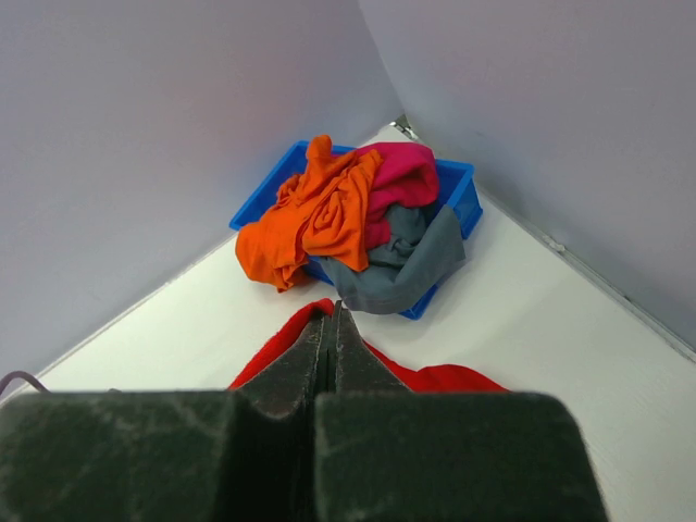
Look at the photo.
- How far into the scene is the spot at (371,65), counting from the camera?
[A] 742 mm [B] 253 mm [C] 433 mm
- A
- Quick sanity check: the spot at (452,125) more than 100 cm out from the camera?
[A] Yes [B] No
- B
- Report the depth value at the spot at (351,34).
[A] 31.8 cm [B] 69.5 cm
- B
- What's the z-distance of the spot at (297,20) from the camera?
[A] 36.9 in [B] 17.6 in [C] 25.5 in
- C
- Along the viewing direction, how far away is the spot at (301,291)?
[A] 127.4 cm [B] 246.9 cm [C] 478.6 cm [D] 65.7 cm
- D
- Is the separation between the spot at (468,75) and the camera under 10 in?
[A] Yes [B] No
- B
